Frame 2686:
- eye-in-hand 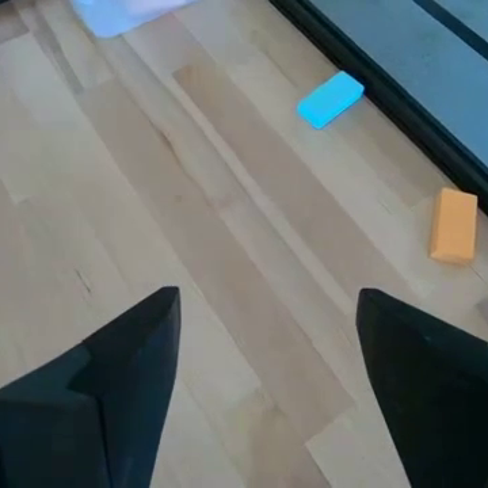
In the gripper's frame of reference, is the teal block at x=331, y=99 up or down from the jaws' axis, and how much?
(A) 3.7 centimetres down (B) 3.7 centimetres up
(B)
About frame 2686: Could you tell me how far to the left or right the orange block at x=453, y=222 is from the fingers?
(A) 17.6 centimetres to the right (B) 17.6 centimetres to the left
(A)
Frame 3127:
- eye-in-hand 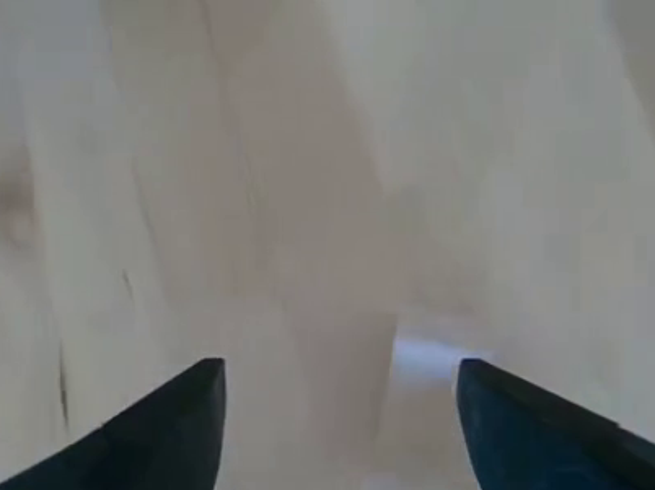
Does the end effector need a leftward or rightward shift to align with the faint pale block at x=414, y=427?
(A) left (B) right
(B)
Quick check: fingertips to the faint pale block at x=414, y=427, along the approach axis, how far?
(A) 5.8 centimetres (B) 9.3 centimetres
(A)
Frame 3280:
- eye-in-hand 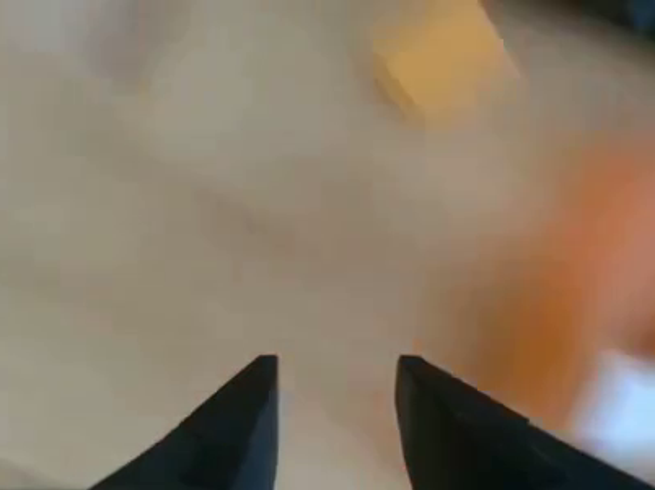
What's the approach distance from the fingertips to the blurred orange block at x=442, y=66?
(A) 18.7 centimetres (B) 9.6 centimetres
(B)
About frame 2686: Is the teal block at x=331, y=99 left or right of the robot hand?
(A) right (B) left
(A)
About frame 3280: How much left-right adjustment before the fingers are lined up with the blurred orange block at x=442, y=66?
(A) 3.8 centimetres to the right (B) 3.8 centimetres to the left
(A)
